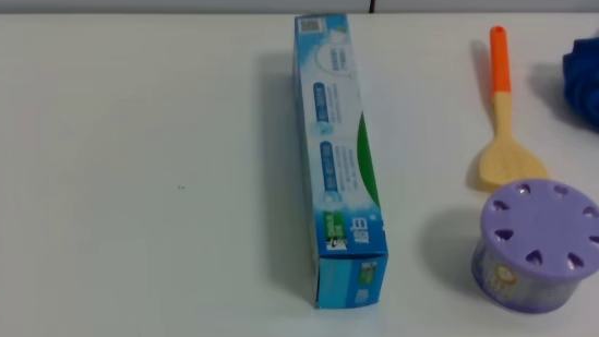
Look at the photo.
**Question:** What width must the gripper clear to close on the purple round container? In cm, please.
**Answer:** ~8.7 centimetres

**Question:** Need depth of the rolled blue cloth from the camera. In cm, please.
**Answer:** ~51.4 centimetres

**Question:** Teleop here, how wide is the blue-green toothpaste box so I can set the jaws? In cm, please.
**Answer:** ~4.5 centimetres

**Question:** Quick one: depth of the purple round container? In cm, please.
**Answer:** ~40.3 centimetres

**Question:** What's the range from the camera to the blue-green toothpaste box? In cm, please.
**Answer:** ~44.0 centimetres

